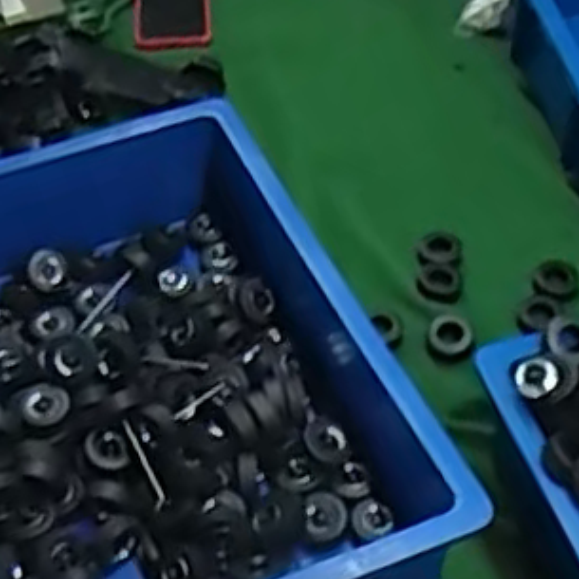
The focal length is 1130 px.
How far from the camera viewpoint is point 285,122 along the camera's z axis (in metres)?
1.16

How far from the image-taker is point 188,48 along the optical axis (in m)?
1.25

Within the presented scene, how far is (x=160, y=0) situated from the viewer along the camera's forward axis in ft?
4.45

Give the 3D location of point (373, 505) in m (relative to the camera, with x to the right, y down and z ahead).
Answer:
(0.060, 0.154, 0.804)

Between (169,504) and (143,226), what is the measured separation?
1.017 ft

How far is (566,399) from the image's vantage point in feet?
2.36

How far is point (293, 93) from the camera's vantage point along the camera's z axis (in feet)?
3.96

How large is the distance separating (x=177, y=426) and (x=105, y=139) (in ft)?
0.93

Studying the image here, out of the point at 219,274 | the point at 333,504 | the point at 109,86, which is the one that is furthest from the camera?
the point at 109,86

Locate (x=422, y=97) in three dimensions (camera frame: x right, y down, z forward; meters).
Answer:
(0.142, -0.205, 1.211)

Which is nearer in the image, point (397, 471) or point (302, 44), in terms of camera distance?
point (397, 471)

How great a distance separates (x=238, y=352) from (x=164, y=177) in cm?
19.3

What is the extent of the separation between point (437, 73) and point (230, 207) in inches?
14.15

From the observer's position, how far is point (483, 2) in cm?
130.0

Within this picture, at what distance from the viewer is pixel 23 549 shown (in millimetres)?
769

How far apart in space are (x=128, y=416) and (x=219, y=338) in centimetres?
11.7

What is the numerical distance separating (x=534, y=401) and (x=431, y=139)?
0.48 m

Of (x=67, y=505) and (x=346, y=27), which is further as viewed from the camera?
(x=346, y=27)

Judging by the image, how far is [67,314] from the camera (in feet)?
3.09

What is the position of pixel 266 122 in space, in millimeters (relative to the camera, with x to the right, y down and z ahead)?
(-23, -171, 1157)

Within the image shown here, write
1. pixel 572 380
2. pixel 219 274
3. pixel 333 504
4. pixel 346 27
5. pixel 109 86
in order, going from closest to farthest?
pixel 572 380 < pixel 333 504 < pixel 219 274 < pixel 109 86 < pixel 346 27

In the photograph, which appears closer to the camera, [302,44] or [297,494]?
[297,494]

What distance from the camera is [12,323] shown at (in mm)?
927
